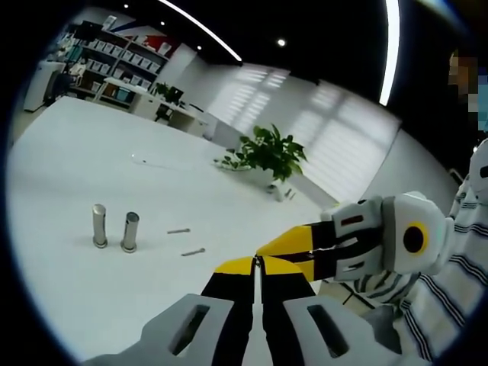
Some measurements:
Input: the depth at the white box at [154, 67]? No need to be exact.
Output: 2930 millimeters.
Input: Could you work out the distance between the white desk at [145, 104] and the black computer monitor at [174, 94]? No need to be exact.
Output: 1036 millimeters.
